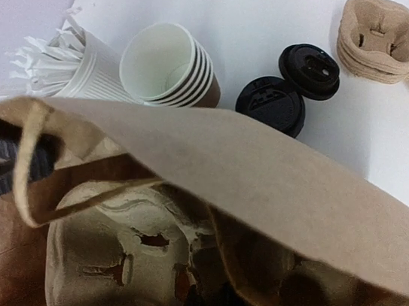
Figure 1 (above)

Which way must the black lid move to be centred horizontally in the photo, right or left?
Left.
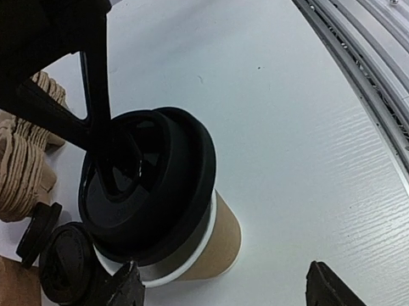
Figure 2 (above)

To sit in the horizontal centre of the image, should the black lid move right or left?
Right.
